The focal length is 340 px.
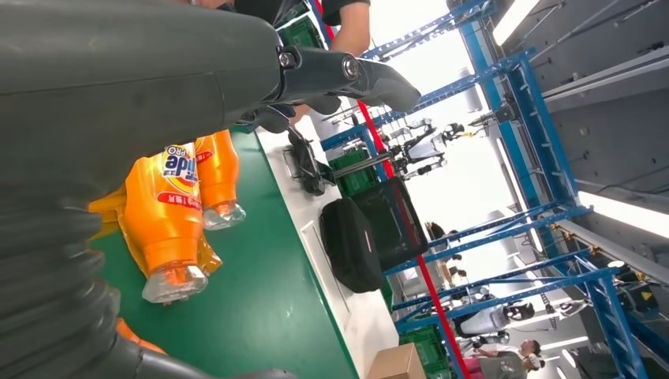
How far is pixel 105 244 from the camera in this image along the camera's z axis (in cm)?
36.3
